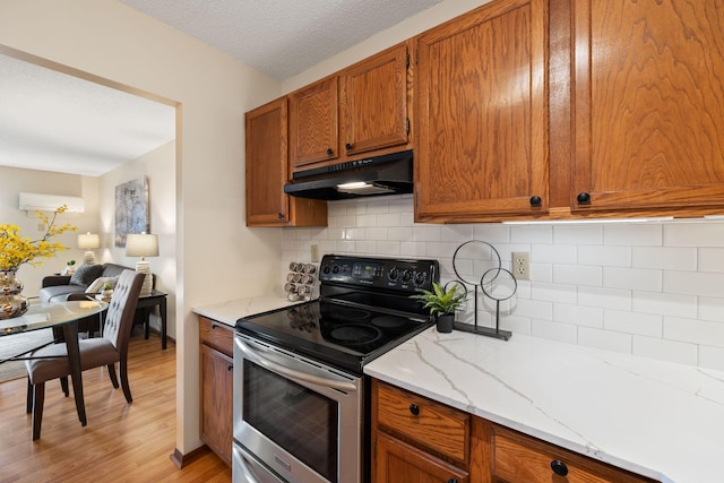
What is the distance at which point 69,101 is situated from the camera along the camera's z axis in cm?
266

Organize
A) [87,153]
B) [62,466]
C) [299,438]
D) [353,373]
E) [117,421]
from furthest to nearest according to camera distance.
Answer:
1. [87,153]
2. [117,421]
3. [62,466]
4. [299,438]
5. [353,373]

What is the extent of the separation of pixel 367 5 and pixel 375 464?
6.53 ft

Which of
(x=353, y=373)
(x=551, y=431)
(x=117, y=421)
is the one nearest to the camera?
(x=551, y=431)

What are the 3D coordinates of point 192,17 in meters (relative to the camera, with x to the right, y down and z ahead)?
(-0.89, -1.18, 1.63)

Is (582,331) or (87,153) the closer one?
(582,331)

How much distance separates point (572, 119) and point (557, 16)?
1.11ft

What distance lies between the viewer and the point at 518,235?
135 centimetres

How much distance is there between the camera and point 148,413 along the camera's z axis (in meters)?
2.31

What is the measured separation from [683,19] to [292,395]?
1711mm

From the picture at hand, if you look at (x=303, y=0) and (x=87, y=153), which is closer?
(x=303, y=0)

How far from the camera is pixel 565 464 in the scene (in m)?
0.71

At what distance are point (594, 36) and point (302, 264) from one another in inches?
71.3

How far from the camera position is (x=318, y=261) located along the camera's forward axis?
2123 mm

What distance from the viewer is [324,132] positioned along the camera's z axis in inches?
64.2

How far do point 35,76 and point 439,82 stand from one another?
116 inches

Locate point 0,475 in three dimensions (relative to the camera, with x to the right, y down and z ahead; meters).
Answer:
(-1.97, 1.28, 1.69)

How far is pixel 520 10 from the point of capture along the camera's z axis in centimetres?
103

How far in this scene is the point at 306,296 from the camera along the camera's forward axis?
201 centimetres

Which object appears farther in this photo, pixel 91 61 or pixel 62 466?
pixel 62 466

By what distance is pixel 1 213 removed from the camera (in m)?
5.01

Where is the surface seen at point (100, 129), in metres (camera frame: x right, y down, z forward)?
(-2.83, -1.21, 3.35)

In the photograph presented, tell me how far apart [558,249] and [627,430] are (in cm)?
71
